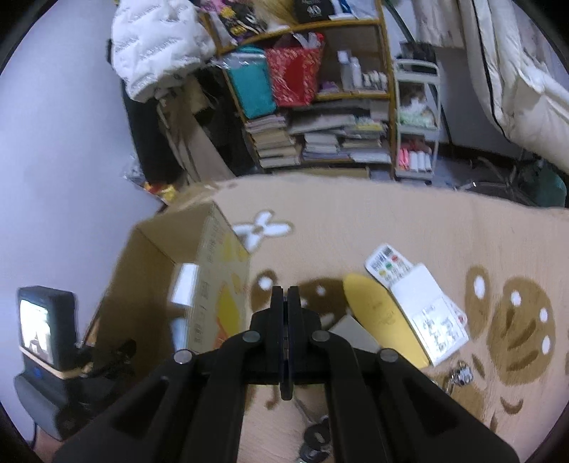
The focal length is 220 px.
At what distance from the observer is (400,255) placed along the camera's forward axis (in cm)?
23.5

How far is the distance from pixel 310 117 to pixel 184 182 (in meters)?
0.70

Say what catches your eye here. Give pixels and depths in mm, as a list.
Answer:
- white remote (390, 266): 235 mm
- box (217, 280): 209 mm
- yellow oval case (383, 316): 213 mm
- white booklet (430, 310): 181 mm
- cluttered bookshelf (320, 125): 878 mm
- white cart (416, 120): 684 mm

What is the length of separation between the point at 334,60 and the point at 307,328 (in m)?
1.05

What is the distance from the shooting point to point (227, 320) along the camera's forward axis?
21.3 cm

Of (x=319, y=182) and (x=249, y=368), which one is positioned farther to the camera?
(x=319, y=182)

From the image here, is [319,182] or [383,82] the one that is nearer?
[319,182]

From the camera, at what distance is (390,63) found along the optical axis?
547 mm

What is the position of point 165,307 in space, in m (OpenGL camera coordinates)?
(-0.183, -0.109, -0.292)

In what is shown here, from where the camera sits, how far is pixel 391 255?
0.786 feet

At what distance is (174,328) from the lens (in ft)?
0.80

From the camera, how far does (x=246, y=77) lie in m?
0.69

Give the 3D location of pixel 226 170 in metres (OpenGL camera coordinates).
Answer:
(-0.290, 0.332, -1.044)

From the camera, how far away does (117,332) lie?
0.19m

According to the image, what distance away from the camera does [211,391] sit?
5.0 centimetres

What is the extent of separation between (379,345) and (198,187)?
52.3 cm

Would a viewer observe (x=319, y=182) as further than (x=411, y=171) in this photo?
No

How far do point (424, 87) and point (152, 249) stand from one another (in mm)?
1213
